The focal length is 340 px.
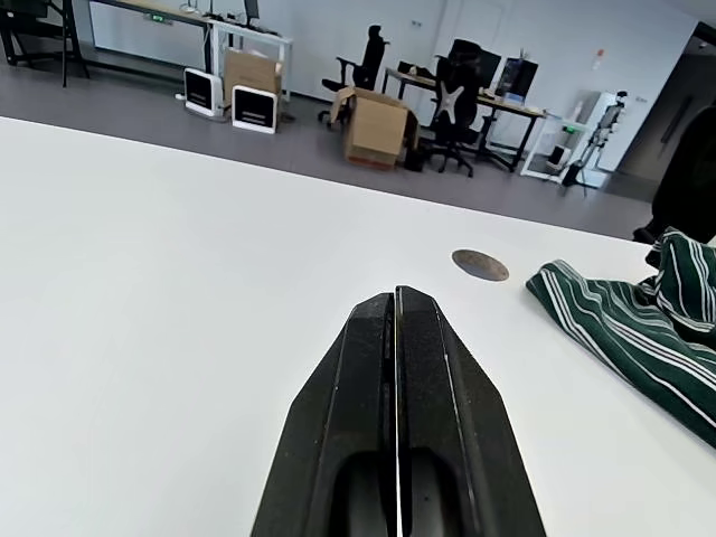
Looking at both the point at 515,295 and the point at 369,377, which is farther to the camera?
the point at 515,295

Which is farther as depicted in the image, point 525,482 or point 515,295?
point 515,295

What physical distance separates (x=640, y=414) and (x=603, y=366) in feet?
0.136

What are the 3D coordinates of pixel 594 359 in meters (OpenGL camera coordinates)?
(0.173, -0.055, -0.262)

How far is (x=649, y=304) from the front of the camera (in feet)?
1.070

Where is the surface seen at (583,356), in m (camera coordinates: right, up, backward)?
(0.164, -0.053, -0.261)

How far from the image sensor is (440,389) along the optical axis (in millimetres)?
60

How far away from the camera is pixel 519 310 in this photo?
0.970 ft

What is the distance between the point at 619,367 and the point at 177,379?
0.295 metres

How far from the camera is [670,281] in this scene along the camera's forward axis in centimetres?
33.3

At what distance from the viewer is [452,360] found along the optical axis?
0.065m

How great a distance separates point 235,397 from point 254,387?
0.034ft

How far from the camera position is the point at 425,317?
0.075 metres

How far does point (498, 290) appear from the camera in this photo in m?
0.316

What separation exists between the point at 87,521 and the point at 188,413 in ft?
0.162

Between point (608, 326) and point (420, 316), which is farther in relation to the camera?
point (608, 326)

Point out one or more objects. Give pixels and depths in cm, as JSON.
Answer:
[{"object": "small round grey disc", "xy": [480, 265], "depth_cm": 35.0}]

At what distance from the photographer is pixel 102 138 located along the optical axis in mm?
379
